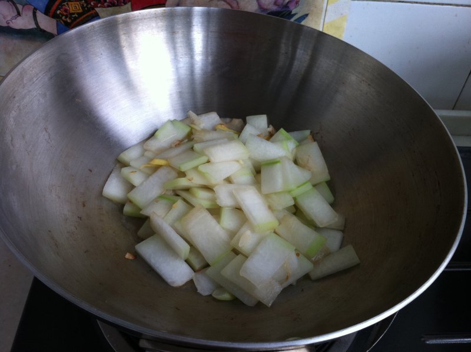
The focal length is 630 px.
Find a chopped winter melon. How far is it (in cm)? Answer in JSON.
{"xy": [232, 206], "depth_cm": 49.1}
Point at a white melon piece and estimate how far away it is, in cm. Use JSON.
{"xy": [206, 233], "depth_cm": 47.4}
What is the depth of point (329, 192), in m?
0.52
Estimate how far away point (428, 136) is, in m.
0.47
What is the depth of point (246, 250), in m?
0.47
